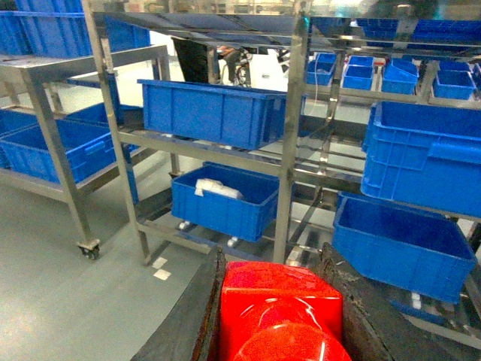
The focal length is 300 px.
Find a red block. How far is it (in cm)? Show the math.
Pixel: (279, 304)
Opposite edges: (221, 310), (342, 310)
Size in the image = 342 - 221 = 121 px
Actual size ~ 2.8 cm
Depth = focal length * actual size / size in the image = 300 * 2.8 / 121 = 6.9 cm
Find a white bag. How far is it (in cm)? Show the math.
Pixel: (219, 189)
Opposite edges: (195, 186), (238, 190)
Size in the image = sqrt((238 - 195)**2 + (190 - 186)**2) = 43 px
Actual size ~ 17.3 cm
Depth = focal length * actual size / size in the image = 300 * 17.3 / 43 = 120.7 cm
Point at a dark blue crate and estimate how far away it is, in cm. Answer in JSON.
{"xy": [214, 112], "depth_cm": 95.9}
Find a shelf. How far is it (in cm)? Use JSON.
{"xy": [292, 128], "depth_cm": 80.2}
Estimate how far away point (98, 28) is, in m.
0.93
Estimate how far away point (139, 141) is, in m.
1.06
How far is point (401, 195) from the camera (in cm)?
65.0
